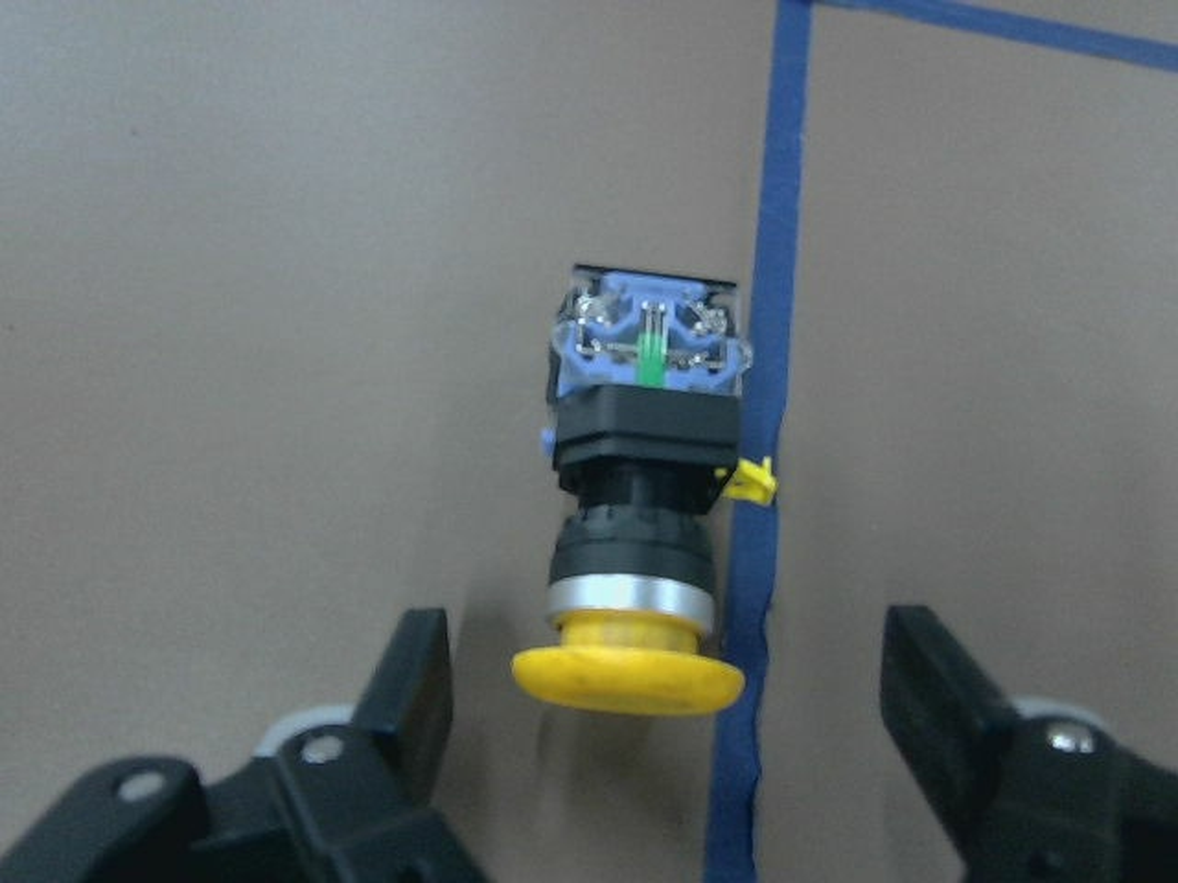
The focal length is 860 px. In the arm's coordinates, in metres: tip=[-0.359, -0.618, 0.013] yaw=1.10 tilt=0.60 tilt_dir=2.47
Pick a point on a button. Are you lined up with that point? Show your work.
Button: at (645, 499)
Where the gripper would land if lowered vertically: (665, 647)
Offset right in the picture ~ -0.007 m
Offset up in the picture ~ 0.022 m
Picture right, in the arm's axes = (cos(yaw), sin(yaw)) = (cos(1.10), sin(1.10)) = (0.454, 0.891)
Picture up, in the arm's axes = (-sin(yaw), cos(yaw)) = (-0.891, 0.454)
Move = offset right * picture right + offset up * picture up = -0.007 * (0.454, 0.891) + 0.022 * (-0.891, 0.454) = (-0.023, 0.004) m
Target = tip + move = (-0.359, -0.618) + (-0.023, 0.004) = (-0.382, -0.614) m
Distance to move = sqrt((-0.023)**2 + 0.004**2) = 0.023 m
Lined up (within 0.02 m)? 0.023 >= 0.02, so no
